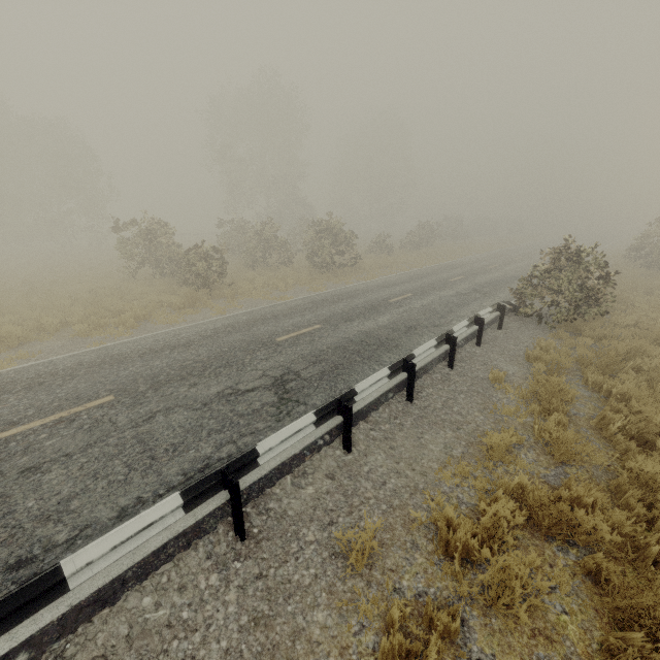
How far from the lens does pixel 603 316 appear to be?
10844mm

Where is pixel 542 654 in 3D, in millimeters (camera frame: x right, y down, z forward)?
(1892, 2881, 2932)

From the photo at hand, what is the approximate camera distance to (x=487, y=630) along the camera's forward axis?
3.07 meters

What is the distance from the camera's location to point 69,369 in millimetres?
7719

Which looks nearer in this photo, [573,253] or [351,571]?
[351,571]

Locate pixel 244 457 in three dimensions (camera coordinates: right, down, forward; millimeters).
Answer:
(-1039, 1556, 4031)

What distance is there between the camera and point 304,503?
4.40 m

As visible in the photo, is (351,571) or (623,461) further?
(623,461)

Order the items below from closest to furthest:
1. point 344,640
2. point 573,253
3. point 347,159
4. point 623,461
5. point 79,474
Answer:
1. point 344,640
2. point 79,474
3. point 623,461
4. point 573,253
5. point 347,159

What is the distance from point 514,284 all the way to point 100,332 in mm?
18126

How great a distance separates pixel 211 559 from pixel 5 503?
2787 millimetres

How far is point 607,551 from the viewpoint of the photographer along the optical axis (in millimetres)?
3893

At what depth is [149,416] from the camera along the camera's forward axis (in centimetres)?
586

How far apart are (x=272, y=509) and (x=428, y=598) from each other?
2.07 meters

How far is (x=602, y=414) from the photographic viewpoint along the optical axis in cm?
596

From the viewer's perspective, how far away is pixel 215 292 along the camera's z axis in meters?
15.2

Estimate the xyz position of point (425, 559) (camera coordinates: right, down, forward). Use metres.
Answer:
(1.07, 2.57, 3.70)

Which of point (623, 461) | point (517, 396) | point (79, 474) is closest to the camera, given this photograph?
point (79, 474)

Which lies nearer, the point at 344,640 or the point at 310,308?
the point at 344,640

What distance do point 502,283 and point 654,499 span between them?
14305 millimetres
